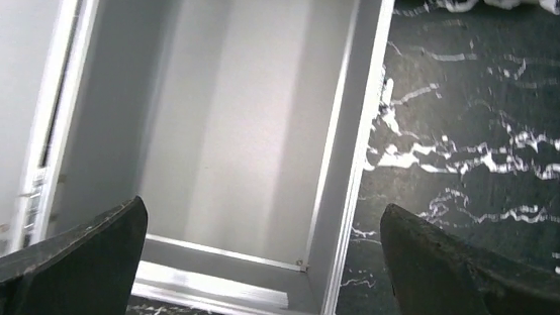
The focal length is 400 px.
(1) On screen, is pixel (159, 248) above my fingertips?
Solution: No.
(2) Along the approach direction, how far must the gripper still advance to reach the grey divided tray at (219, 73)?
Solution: Around 18.0 centimeters to go.
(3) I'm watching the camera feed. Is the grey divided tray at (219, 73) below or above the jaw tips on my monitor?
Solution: In the photo, the grey divided tray at (219, 73) is above the jaw tips.
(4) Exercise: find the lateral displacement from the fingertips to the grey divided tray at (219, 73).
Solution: 3.7 centimeters left, approximately.
